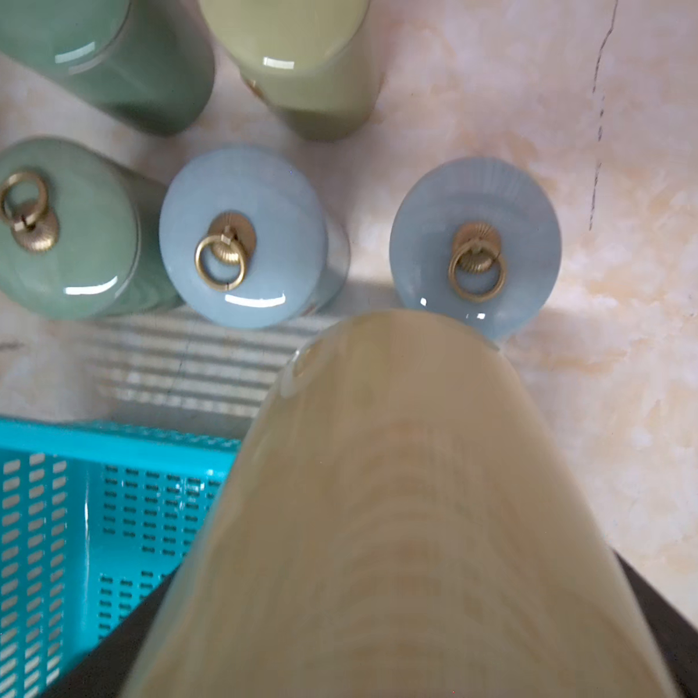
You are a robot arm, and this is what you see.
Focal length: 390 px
- Distance and direction, both horizontal and vertical, from the gripper's aim to the blue canister at (477, 228)? Give it in cm.
= 4 to the right, 5 up
- What's the along-axis gap between the gripper tips and the tea canister at (66, 214)? Give it in cm.
= 12
- How far does the turquoise basket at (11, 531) sit to either side of the jaws? Give it in cm.
= 24 to the left
- Quick one: is the green canister at (124, 52) leftward of the tool tip?
= yes
- Sideways distance, fingertips to the tea canister at (66, 214)? Give it in cm.
= 15 to the left
- Find how much the green canister at (124, 52) is above or below the end effector axis, per the wrist camera. Give it in cm.
= 12 up
